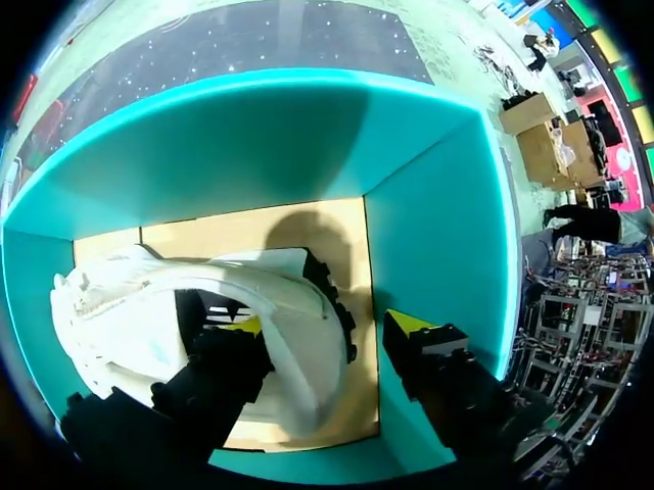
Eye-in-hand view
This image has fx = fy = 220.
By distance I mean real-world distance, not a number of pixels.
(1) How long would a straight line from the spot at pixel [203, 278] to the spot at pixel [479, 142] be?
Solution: Around 12.3 centimeters.
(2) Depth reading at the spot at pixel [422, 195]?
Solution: Around 10.3 centimeters.
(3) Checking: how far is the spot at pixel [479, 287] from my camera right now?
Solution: Around 6.8 centimeters.
